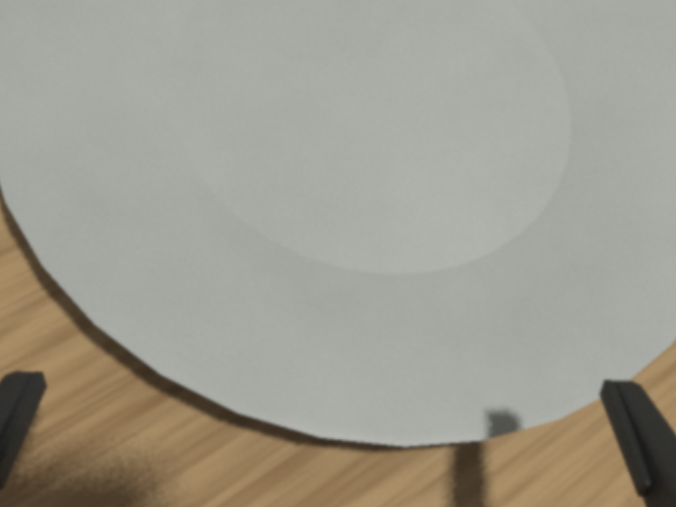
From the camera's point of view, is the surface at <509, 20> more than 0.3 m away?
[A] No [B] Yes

[A]

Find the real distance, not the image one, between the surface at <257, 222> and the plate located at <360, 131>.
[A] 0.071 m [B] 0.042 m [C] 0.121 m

[B]

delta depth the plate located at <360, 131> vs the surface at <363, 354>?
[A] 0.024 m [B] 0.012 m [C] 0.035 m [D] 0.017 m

[C]

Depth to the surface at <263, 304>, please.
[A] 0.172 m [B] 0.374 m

[A]

